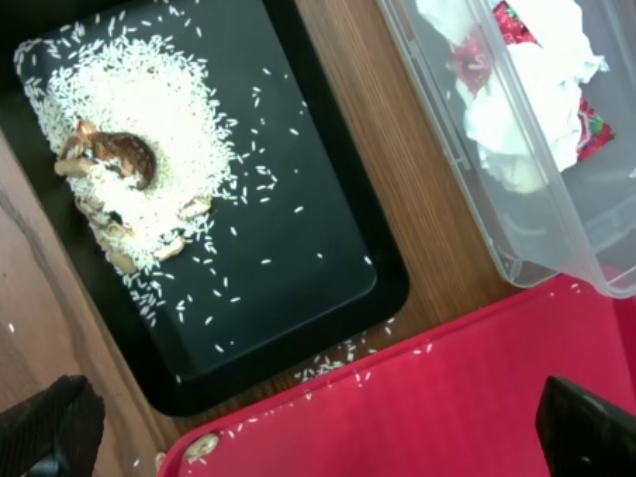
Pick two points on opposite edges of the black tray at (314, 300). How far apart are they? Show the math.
True span ≈ 19.3 cm
Edge pixels: (53, 224), (329, 86)
Span in pixels = sqrt((329 - 53)^2 + (224 - 86)^2) = 309 px
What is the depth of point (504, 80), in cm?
25.4
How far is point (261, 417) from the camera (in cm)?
34.0
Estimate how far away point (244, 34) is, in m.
0.314
